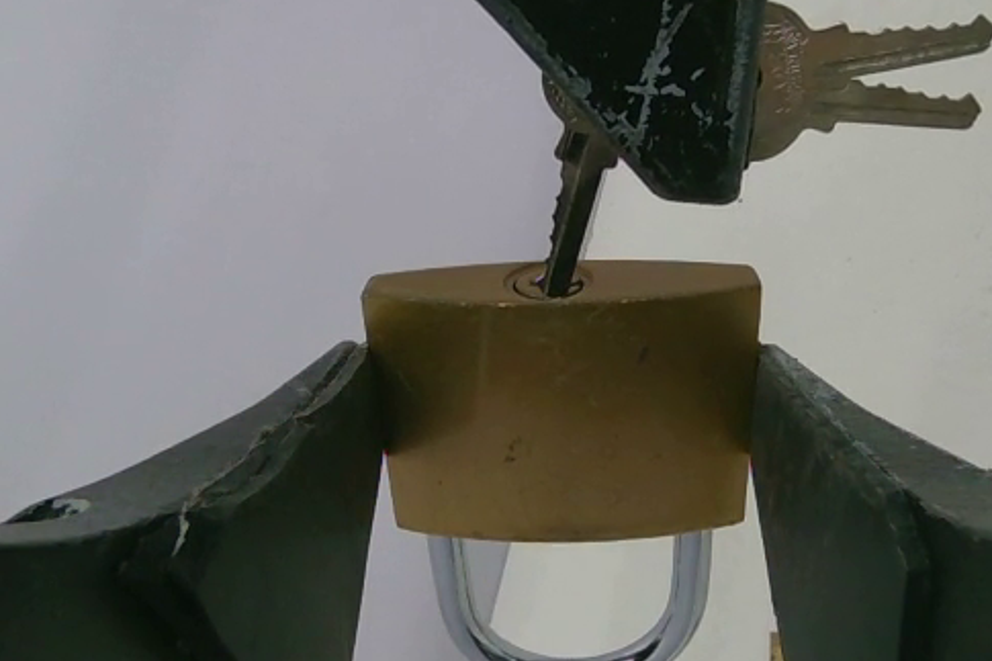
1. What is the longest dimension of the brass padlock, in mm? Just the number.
62
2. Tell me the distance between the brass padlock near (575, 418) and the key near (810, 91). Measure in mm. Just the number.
63
